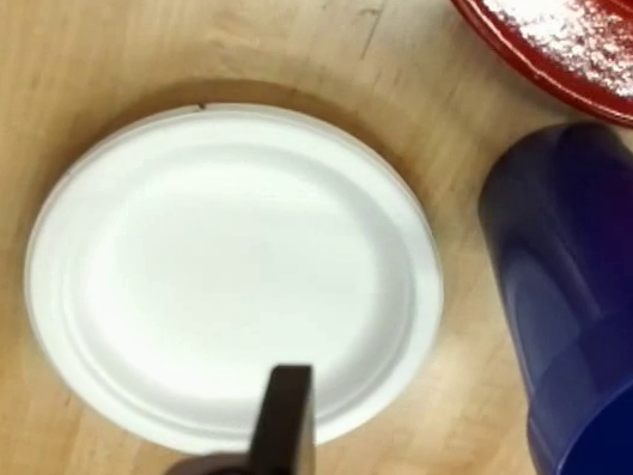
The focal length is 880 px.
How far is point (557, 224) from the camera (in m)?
0.267
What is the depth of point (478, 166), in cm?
32.9
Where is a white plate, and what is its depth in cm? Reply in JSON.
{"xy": [226, 280], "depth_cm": 33.5}
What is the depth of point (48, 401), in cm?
36.9
